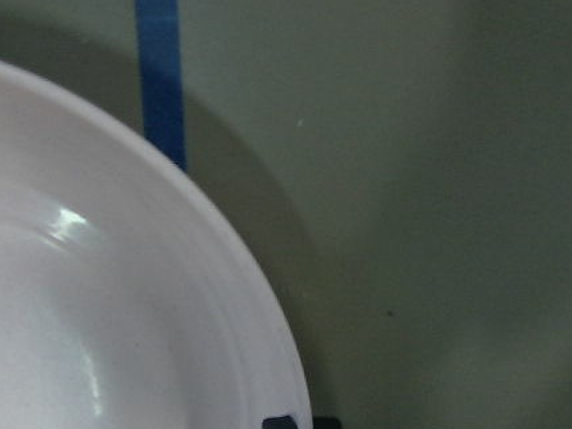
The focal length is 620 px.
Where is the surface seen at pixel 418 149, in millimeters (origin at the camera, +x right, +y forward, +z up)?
(32, 151, 16)

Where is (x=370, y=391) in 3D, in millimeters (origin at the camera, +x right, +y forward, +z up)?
(23, 170, -49)

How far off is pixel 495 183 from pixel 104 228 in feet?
0.32

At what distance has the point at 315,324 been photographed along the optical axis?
164mm

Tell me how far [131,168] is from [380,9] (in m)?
0.07

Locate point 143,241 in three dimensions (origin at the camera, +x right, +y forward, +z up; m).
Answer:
(-0.036, 0.154, -0.007)

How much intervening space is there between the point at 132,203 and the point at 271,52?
49 millimetres

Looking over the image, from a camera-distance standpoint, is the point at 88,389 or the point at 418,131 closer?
the point at 418,131

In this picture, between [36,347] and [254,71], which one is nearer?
[254,71]

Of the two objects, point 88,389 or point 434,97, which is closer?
point 434,97

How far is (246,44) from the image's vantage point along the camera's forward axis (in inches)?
5.69

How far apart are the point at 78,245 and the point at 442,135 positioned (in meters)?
0.10

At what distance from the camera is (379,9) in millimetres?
142

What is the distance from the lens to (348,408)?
17.2cm

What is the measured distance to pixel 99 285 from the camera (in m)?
0.16

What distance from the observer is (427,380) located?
16.9 centimetres

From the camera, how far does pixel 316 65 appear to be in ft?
0.48

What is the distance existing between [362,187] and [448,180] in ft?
0.07

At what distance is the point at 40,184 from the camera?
0.496 ft

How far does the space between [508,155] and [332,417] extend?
7.8 centimetres

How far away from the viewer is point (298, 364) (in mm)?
154
